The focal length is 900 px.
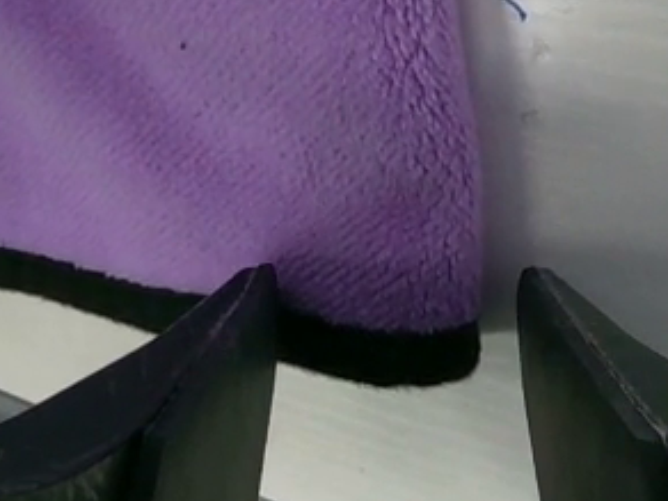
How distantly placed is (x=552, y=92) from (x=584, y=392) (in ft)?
0.172

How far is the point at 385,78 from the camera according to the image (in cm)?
13.5

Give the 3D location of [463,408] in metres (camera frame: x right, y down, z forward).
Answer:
(0.025, 0.030, 0.173)

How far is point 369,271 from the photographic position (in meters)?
0.151

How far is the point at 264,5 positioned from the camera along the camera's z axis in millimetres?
139

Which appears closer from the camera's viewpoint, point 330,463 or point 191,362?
point 191,362

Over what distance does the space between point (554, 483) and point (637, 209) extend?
44 millimetres

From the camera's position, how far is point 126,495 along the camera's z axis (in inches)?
2.92

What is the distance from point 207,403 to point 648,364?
1.93 inches

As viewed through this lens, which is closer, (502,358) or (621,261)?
(621,261)

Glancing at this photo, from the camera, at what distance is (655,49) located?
0.393 feet

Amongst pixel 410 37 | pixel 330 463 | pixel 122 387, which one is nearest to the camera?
pixel 122 387

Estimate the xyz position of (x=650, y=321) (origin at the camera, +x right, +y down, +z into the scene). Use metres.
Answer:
(0.051, 0.011, 0.142)

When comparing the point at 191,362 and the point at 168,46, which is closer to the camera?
the point at 191,362

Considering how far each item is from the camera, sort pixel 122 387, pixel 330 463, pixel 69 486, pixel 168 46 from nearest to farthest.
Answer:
pixel 69 486 → pixel 122 387 → pixel 168 46 → pixel 330 463

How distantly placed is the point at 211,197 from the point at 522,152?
56 mm

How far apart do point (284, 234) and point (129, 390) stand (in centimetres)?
6.5

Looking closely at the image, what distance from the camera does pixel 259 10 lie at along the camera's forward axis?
0.459ft

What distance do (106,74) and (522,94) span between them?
7.3 centimetres

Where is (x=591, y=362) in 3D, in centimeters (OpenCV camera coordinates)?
(2.9, 1.3, 10.1)

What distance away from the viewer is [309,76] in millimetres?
141

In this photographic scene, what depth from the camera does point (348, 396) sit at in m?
0.189

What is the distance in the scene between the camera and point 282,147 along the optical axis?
0.150m
